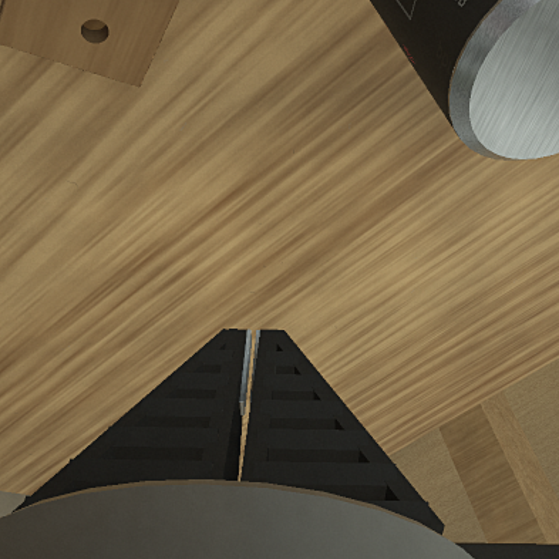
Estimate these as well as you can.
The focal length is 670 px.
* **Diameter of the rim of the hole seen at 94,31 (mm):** 10
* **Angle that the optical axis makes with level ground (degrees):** 37
